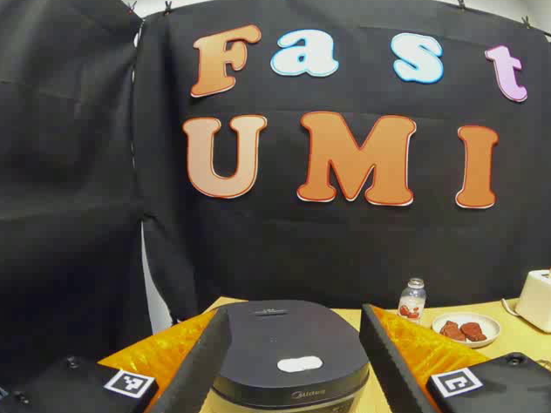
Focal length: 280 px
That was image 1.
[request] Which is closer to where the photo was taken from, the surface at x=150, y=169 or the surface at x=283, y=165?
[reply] the surface at x=283, y=165
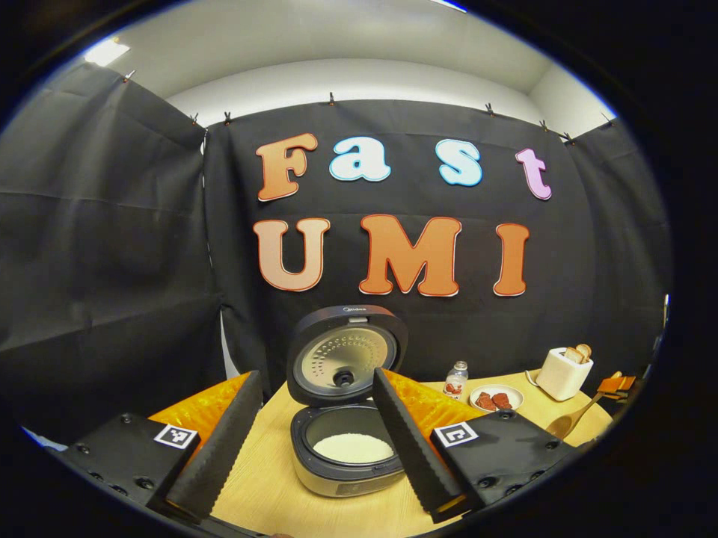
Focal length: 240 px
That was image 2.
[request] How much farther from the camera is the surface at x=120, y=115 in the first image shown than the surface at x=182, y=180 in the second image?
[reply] 7.3 inches
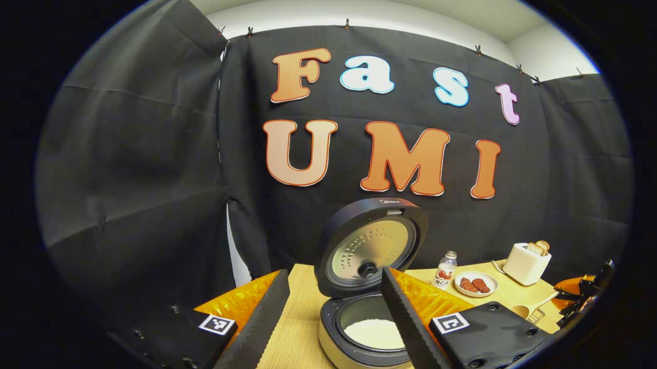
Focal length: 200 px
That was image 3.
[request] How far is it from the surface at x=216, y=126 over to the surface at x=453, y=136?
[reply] 43.7 inches
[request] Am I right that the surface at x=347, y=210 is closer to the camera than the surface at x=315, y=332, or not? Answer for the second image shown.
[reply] nope
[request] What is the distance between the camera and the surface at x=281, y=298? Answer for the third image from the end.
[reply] 37.4 inches
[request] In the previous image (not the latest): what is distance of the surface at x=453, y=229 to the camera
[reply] 32.5 inches
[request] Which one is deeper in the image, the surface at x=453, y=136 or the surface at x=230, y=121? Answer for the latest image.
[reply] the surface at x=230, y=121
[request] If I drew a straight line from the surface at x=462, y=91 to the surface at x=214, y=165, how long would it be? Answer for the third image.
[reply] 49.3 inches
